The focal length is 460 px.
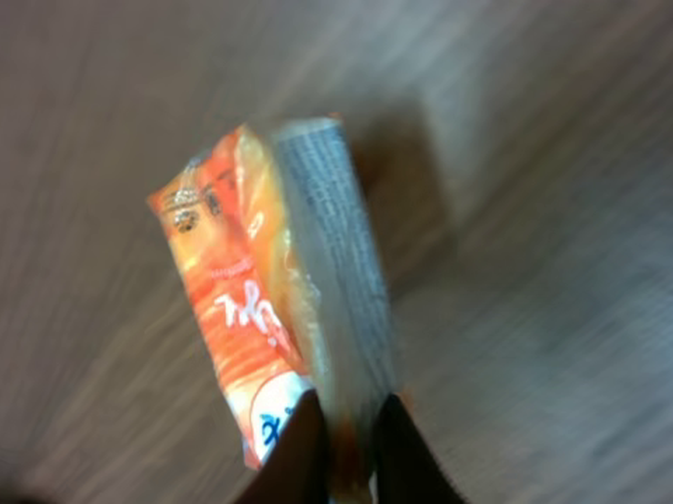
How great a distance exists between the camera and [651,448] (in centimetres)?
15.1

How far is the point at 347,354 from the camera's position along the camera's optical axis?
0.085 m

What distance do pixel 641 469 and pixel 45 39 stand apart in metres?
0.265

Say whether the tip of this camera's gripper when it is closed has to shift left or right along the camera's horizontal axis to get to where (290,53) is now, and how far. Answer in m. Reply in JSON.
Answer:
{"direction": "left", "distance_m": 0.020}

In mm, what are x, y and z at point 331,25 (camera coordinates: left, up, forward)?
(1, 69, 138)

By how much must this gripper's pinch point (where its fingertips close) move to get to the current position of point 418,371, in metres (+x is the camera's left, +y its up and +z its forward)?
(-0.025, -0.010, 0.074)

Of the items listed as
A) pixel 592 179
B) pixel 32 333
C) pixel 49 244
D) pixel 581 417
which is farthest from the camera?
pixel 32 333

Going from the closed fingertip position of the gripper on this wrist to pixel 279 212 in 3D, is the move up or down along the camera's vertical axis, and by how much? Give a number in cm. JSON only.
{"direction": "up", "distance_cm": 4.2}

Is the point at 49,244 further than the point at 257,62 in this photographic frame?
Yes

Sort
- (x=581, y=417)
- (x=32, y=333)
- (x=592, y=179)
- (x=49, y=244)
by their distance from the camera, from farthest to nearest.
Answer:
(x=32, y=333)
(x=49, y=244)
(x=581, y=417)
(x=592, y=179)

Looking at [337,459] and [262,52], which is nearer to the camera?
[337,459]

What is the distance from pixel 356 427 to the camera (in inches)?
3.17

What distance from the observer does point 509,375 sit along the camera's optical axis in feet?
0.519

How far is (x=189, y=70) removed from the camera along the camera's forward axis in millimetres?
157

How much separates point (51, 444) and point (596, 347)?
0.272 metres

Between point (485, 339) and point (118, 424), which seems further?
point (118, 424)

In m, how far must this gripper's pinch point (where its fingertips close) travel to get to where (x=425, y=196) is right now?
0.077

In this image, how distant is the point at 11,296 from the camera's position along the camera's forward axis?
222 mm

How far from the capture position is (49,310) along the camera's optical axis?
0.218 m

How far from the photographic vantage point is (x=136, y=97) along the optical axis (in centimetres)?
16.7

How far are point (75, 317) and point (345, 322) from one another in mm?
176

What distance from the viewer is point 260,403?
11.1 centimetres

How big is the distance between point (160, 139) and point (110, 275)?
0.067 metres

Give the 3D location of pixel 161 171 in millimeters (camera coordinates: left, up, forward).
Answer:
(65, 30, 174)

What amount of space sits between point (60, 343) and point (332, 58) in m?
0.186

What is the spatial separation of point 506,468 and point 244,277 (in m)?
0.135

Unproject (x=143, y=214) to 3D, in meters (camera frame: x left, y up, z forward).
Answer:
(0.075, 0.015, 0.183)
